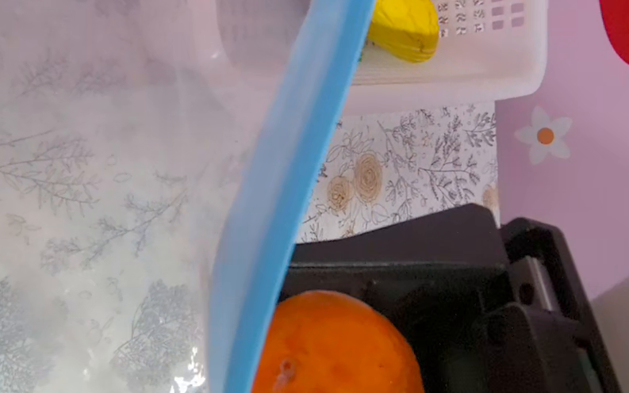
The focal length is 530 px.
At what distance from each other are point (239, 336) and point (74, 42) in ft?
0.784

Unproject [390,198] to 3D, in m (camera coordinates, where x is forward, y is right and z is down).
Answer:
(0.491, 0.062, 0.001)

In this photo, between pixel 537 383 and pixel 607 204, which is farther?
pixel 607 204

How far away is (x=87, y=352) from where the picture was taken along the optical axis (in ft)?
0.918

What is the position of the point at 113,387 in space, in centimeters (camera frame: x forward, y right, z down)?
(29.3, -11.5, 10.0)

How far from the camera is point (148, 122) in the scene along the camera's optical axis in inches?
11.77

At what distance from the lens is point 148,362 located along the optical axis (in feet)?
1.018

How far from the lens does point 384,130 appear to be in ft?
1.569

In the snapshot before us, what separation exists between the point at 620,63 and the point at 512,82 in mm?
279

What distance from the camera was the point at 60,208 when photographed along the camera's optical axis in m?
0.262

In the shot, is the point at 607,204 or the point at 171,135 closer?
the point at 171,135

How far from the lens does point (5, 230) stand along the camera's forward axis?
0.242 metres

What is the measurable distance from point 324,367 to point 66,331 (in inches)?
7.39

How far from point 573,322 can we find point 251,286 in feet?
0.374

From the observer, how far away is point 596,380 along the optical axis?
15.6 cm

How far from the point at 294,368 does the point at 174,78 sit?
0.217 meters

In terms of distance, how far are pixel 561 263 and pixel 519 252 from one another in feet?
0.037

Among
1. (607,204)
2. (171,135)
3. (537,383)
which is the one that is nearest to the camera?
(537,383)

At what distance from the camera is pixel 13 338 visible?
24.9 centimetres

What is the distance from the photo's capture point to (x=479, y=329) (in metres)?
0.165

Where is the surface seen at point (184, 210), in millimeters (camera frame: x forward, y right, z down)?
(323, -83, 8)

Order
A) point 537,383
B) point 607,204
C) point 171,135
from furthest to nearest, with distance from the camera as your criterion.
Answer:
point 607,204 → point 171,135 → point 537,383
